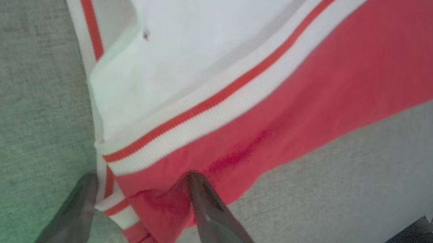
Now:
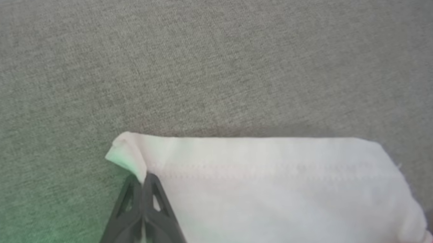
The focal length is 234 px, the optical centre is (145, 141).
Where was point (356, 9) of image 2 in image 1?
out of view
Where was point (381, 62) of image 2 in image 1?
out of view
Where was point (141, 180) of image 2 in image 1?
moved
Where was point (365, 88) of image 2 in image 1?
out of view
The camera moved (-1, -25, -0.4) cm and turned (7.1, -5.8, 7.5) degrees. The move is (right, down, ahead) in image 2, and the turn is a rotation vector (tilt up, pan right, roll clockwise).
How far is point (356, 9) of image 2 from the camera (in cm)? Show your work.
Match in image 1: out of view, so can't triangulate
Estimated depth ~ 13.1 cm
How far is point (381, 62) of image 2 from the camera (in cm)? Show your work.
Match in image 1: out of view, so can't triangulate
Estimated depth ~ 12.5 cm
